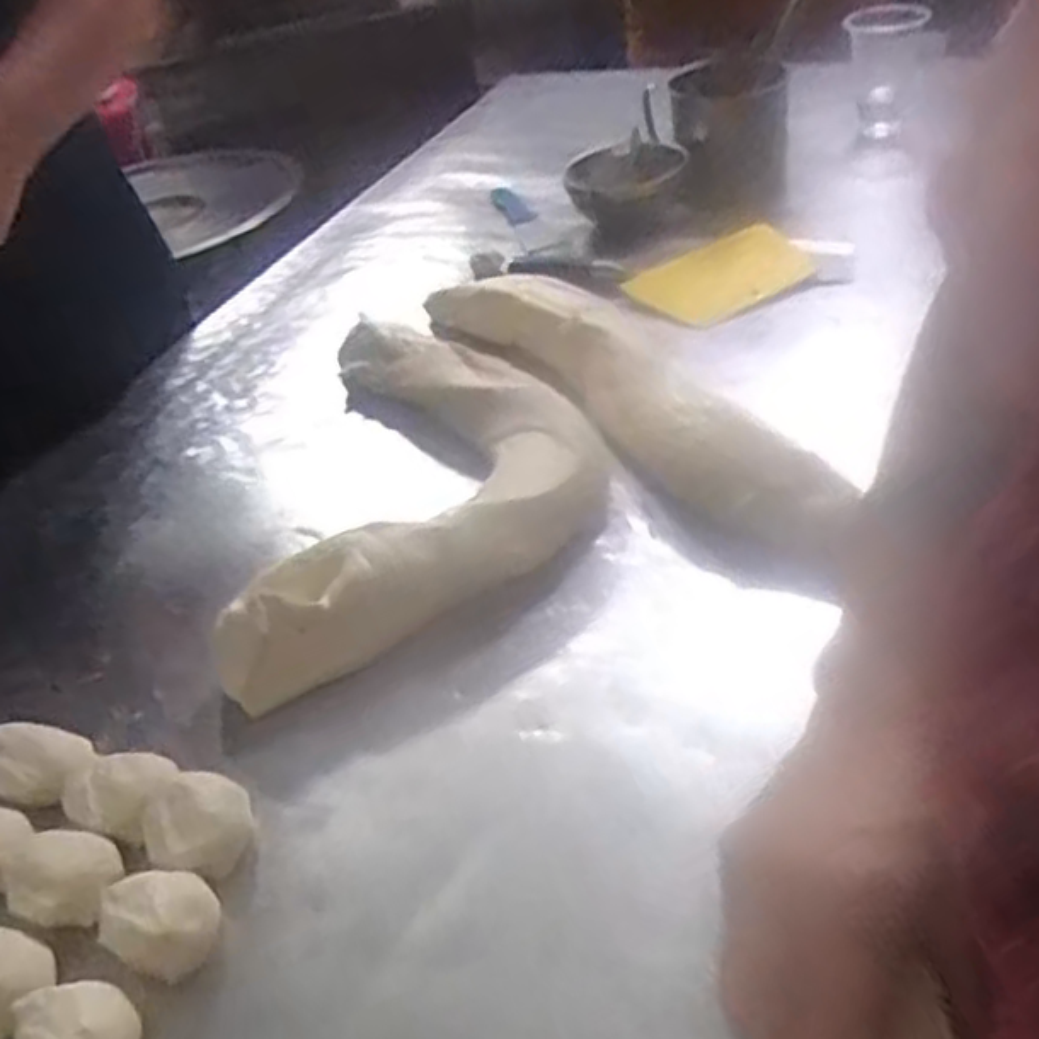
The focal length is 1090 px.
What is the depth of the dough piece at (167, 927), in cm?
51.4
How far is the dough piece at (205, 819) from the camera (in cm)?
55.1
